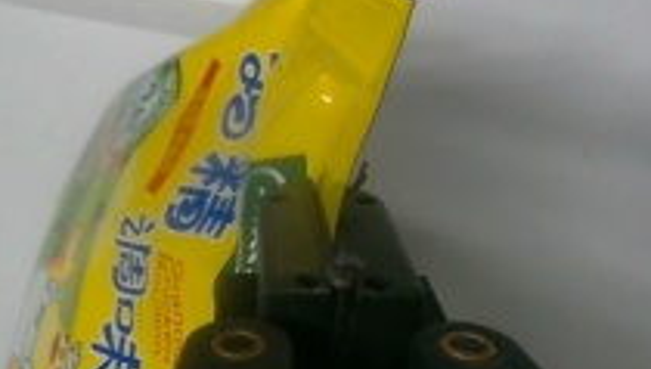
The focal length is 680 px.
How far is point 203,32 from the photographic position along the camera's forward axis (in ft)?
0.909

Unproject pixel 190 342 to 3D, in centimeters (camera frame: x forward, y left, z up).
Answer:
(7.3, 1.5, -1.7)

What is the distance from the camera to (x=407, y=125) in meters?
0.234

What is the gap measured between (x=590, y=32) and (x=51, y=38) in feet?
0.749

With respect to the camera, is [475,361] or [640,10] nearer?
[475,361]

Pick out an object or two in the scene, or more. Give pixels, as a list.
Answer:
- pouch (165,255)

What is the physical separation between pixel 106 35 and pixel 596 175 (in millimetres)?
207

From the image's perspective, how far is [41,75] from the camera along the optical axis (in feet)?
0.979

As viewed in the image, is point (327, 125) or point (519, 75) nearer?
point (327, 125)

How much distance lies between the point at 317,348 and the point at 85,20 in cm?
26.6

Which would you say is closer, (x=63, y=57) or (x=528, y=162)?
(x=528, y=162)

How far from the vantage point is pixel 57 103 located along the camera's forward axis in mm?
289

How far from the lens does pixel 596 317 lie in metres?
0.195

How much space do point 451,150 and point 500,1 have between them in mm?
58

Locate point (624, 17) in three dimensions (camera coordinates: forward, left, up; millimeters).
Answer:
(228, -94, 53)

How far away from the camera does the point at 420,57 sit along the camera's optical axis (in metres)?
0.243

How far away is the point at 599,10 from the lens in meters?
0.231

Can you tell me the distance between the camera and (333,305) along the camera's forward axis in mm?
82
